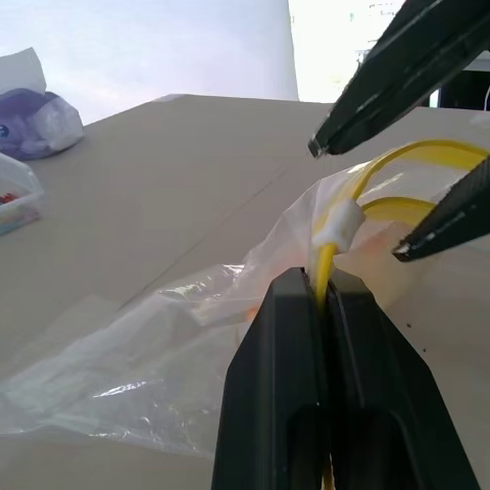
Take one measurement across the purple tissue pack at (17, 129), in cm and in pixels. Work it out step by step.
True size ≈ 9.6 cm
Opposite edges: (5, 92), (27, 159)
Size in pixels = √((27 − 5)² + (159 − 92)²) = 71 px
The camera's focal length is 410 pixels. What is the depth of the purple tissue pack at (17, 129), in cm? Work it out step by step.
Depth = focal length × true size / size in pixels = 410 × 9.6 / 71 = 55.4 cm
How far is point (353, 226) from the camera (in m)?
0.088
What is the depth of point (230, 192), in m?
0.420
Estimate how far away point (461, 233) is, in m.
0.084
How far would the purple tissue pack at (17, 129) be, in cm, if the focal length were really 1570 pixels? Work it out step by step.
Depth = focal length × true size / size in pixels = 1570 × 9.6 / 71 = 212.3 cm
